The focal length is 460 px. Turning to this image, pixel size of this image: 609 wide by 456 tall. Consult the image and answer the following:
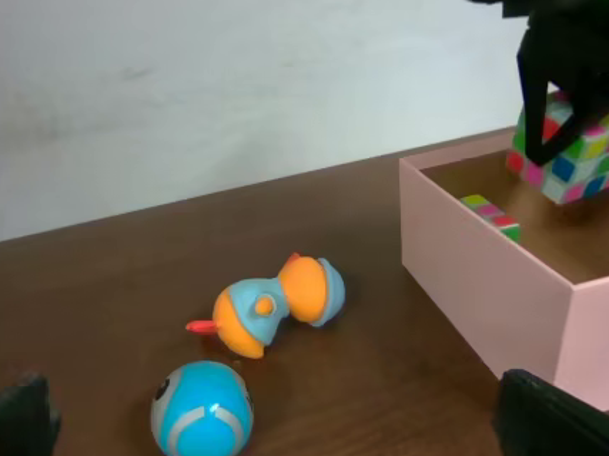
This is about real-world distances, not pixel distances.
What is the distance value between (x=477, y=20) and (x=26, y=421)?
663 mm

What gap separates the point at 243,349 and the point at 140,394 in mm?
82

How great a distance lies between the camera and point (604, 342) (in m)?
0.238

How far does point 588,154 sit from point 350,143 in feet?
1.176

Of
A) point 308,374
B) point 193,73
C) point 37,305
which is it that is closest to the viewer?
point 308,374

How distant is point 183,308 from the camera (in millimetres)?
413

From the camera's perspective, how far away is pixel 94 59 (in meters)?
0.517

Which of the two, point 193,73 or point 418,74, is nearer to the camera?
point 193,73

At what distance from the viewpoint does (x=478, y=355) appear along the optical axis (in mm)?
324

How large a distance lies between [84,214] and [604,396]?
575 mm

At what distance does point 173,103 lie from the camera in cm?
56.0

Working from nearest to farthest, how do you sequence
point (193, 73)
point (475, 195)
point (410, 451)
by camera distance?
point (410, 451)
point (475, 195)
point (193, 73)

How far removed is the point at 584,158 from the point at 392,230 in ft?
0.659

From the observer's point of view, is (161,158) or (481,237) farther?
(161,158)

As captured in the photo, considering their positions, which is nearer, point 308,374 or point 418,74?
point 308,374

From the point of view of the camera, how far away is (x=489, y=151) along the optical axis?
1.264 ft

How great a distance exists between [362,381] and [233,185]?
1.235 ft

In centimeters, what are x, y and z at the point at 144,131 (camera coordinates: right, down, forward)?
(-19.9, -12.0, 56.6)

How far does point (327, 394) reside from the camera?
310mm

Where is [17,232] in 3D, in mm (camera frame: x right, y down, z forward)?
(-376, 6, 583)

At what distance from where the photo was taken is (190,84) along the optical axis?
555mm

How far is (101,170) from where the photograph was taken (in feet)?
1.884

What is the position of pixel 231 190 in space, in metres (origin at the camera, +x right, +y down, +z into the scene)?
(-0.100, -0.051, 0.627)
